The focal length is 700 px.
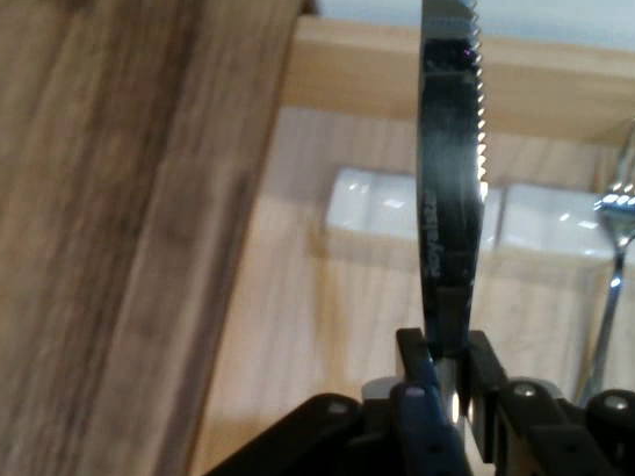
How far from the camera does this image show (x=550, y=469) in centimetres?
10.4

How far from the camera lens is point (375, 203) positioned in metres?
0.440

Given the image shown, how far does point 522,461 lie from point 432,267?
0.052 metres

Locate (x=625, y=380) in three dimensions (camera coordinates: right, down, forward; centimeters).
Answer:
(17.8, 8.3, 40.9)

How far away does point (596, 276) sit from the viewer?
42.6cm

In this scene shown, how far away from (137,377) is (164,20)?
19.2cm

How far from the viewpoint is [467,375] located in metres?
0.168

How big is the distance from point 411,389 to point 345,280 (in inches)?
12.26

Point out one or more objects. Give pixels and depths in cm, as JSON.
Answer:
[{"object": "fork", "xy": [623, 237], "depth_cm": 40.9}, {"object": "rests", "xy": [381, 208], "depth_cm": 43.9}, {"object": "knife", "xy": [452, 180], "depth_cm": 14.9}]

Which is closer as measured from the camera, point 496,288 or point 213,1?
point 213,1

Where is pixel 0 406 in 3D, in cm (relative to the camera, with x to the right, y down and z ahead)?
(-15.2, 8.1, 33.9)

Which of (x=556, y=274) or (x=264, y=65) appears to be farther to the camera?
(x=556, y=274)

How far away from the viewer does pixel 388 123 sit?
0.471m

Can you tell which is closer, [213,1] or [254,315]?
[213,1]

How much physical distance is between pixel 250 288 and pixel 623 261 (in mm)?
226

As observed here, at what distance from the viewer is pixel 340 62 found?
1.361ft

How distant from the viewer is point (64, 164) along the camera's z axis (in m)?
0.370

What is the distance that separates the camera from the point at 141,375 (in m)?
0.334
